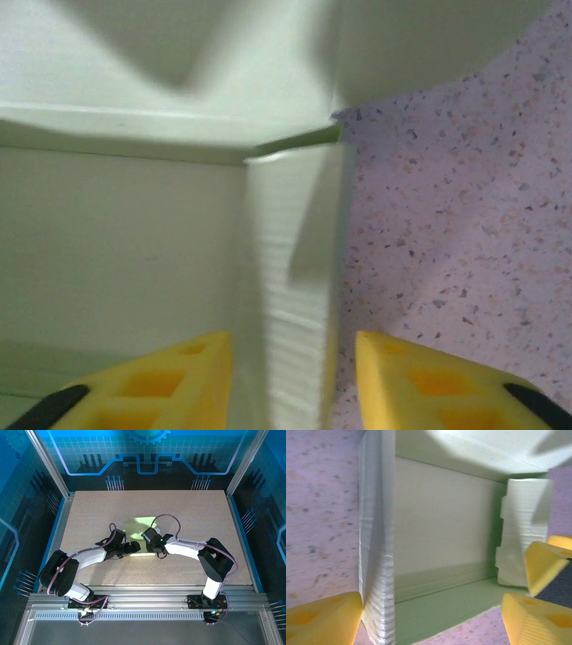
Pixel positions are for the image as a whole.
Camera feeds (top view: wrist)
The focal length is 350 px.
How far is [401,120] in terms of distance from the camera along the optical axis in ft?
0.45

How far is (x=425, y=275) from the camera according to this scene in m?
0.13

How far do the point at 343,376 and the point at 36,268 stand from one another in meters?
0.13

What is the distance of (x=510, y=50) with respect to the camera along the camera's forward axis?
135 millimetres

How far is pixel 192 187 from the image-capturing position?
0.14m

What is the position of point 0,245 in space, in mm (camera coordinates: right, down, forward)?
(-120, 11, 144)

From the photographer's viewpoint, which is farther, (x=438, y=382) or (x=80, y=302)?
(x=80, y=302)

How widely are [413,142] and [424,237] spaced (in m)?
0.04

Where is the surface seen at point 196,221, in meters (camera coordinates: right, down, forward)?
(-0.036, 0.001, 0.139)

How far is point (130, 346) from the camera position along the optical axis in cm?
13.8

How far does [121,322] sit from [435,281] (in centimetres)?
12.4

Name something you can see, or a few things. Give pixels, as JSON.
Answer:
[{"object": "upright side wall", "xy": [295, 296]}]

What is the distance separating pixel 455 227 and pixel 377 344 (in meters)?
0.07

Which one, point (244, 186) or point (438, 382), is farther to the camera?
point (244, 186)

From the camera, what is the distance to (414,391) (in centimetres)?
6.2

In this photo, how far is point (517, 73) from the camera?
134 millimetres

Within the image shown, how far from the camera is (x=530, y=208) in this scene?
0.13 m

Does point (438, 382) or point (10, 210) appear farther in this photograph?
point (10, 210)
